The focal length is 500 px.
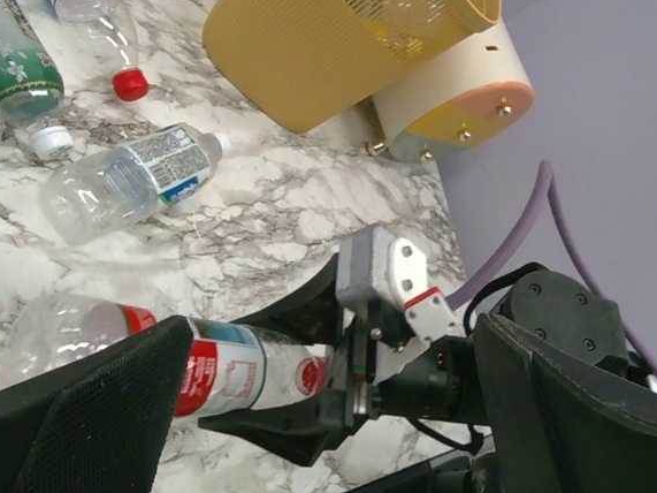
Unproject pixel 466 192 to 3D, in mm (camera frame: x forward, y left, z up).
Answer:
(1004, -281, 108)

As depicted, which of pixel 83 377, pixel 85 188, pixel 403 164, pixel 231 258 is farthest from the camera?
pixel 403 164

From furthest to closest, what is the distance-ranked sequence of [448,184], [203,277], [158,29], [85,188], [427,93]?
[448,184]
[427,93]
[158,29]
[203,277]
[85,188]

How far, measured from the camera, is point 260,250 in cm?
59.8

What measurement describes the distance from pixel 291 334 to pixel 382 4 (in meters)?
0.366

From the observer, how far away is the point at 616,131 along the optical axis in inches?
32.12

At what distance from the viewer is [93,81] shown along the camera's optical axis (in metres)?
0.520

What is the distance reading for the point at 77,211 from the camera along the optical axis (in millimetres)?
416

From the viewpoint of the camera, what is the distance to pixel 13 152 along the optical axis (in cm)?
44.0

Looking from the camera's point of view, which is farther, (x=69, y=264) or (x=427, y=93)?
(x=427, y=93)

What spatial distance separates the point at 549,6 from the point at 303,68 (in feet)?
1.931

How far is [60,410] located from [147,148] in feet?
1.343

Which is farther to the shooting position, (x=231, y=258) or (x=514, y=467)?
(x=231, y=258)

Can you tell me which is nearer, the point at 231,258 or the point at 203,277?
the point at 203,277

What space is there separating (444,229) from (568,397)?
879 mm

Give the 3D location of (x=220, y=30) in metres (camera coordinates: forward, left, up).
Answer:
(0.624, 0.131, 0.263)

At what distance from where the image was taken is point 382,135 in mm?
895

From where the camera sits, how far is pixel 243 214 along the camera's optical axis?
60.0cm

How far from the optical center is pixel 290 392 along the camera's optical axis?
332mm

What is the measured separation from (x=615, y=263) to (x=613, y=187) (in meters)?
0.127

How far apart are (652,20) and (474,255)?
19.35 inches

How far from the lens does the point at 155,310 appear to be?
1.573 feet

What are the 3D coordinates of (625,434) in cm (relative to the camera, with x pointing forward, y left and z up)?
(6.7, -4.2, -2.7)
